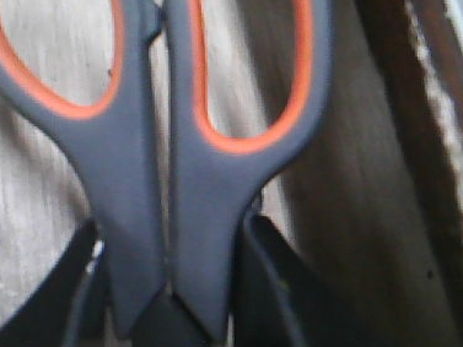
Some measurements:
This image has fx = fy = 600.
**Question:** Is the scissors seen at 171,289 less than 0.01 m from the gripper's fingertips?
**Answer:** no

